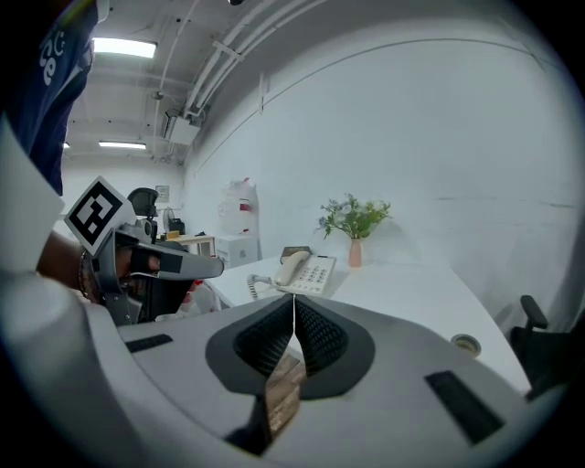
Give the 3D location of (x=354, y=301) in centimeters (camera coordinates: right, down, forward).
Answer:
(16.8, 19.8, 33.1)

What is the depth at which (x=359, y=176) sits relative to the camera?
25.98 inches

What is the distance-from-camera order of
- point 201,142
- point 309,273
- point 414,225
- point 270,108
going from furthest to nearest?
point 201,142
point 270,108
point 414,225
point 309,273

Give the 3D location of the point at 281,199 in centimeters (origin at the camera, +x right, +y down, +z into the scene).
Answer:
(-8.2, -21.5, 102.5)

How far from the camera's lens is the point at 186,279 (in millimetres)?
107

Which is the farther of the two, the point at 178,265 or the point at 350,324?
the point at 178,265

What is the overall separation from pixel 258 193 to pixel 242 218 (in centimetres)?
26.3

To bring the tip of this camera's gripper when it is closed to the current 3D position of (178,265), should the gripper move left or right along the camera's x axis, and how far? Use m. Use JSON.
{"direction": "left", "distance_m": 0.098}

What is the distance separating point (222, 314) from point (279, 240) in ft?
3.235

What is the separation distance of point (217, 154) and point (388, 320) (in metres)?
2.503

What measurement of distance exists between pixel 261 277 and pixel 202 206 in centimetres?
257.9

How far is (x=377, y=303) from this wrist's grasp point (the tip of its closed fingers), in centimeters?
34.1

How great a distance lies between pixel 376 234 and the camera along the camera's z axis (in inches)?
24.64

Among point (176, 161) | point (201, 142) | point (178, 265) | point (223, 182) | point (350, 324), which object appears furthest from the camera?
point (176, 161)

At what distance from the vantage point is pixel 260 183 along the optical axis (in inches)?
46.59

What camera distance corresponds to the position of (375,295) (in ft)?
1.122

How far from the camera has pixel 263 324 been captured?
7.1cm

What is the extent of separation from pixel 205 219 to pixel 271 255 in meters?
1.845

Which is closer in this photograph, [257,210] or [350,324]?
[350,324]

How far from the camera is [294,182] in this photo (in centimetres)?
93.7

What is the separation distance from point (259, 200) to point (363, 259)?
944 millimetres

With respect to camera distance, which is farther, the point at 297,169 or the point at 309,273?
the point at 297,169

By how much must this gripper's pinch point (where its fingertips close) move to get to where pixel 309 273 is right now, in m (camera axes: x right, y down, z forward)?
(0.064, 0.097, 0.332)

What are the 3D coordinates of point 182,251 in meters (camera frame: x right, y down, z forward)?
(-0.105, 0.023, 0.111)

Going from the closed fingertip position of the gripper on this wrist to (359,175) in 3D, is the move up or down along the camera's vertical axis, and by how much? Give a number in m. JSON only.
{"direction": "up", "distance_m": 0.333}

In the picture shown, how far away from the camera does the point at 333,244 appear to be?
0.781 m

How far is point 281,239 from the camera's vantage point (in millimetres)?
1043
